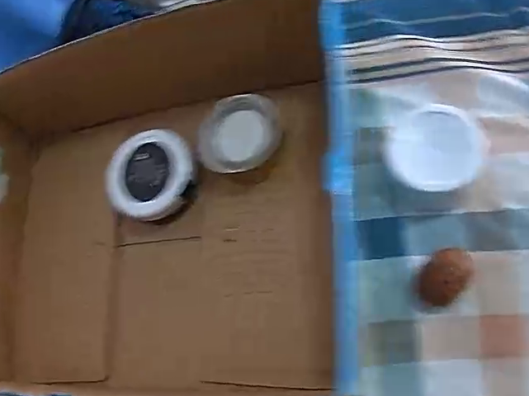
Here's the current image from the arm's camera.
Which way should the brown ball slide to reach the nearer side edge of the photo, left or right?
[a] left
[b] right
b
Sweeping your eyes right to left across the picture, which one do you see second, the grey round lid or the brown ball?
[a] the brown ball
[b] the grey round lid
b
